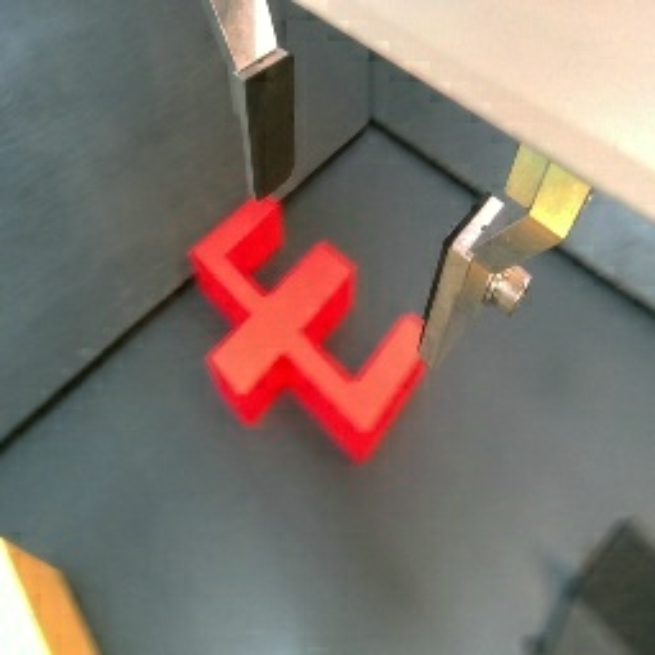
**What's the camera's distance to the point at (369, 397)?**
225 mm from the camera.

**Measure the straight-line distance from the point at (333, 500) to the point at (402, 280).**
Around 137 mm, point to point.

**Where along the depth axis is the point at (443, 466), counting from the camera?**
237 mm, roughly.

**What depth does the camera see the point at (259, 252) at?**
It's about 305 mm away.

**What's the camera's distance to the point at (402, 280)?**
It's roughly 303 mm from the lens.

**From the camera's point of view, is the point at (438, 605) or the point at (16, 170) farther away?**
The point at (16, 170) is deeper.

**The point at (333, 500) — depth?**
That's 229 mm.

